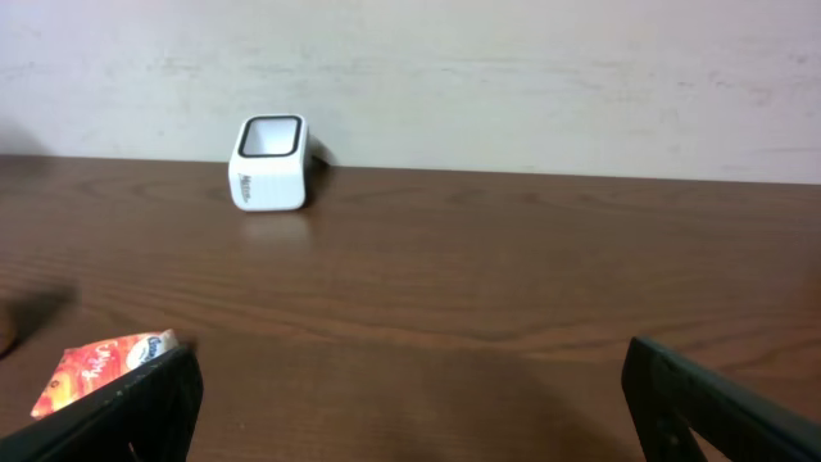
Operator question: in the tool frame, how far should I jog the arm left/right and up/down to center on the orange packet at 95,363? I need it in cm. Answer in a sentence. The gripper should go 20.6 cm to the left and 12.2 cm down.
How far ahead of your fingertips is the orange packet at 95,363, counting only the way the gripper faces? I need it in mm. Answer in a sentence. Ignoring sideways offset, the orange packet at 95,363 is ahead of the fingertips along the approach axis by 137 mm.
